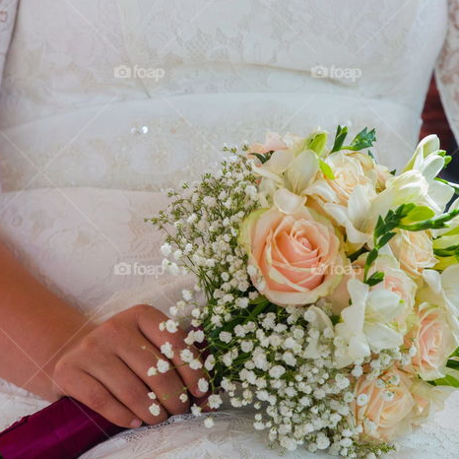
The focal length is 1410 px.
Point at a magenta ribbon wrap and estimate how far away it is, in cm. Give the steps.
Position in the image: (51, 439)
Opposite edges: (3, 458), (104, 419)
Size in the image = sqrt((104 - 3)^2 + (458 - 419)^2) = 108 px
True size ≈ 6.6 cm
Distance from the camera = focal length * true size / size in the image = 1410 * 6.6 / 108 = 86.2 cm
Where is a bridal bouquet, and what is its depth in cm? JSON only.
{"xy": [298, 304], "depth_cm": 79.8}
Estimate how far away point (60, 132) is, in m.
0.991
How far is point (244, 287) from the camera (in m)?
0.806
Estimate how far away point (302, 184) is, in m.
0.801
